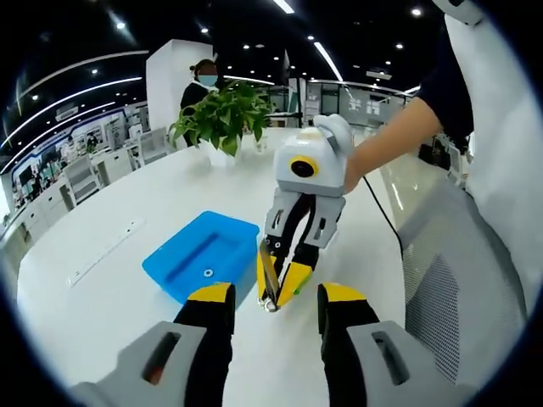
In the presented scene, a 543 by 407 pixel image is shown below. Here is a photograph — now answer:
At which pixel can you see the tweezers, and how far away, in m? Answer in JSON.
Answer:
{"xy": [271, 283], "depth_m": 0.151}

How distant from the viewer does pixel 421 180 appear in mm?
2840

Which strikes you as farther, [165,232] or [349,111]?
[349,111]

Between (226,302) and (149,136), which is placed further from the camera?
(149,136)

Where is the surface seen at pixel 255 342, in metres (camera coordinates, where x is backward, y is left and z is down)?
(-0.167, 0.023, 0.167)

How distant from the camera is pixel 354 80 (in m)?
4.301

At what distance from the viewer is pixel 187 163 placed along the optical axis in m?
0.790

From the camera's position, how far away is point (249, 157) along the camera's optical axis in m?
0.798

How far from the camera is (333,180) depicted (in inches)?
6.69

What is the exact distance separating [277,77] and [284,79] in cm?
398.0

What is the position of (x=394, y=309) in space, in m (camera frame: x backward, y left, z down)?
(-0.183, -0.174, 0.153)

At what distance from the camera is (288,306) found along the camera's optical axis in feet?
0.700

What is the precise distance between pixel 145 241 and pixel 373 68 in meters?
6.106

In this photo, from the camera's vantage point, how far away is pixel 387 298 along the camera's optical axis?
203mm

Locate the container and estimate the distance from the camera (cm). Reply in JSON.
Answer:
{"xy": [204, 253], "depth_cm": 29.5}

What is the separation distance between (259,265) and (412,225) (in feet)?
1.110

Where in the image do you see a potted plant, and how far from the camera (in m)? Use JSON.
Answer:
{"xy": [220, 118], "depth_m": 0.507}

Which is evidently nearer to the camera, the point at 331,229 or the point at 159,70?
the point at 331,229

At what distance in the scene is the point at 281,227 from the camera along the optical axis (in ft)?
0.629

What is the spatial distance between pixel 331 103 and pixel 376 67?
204.0cm
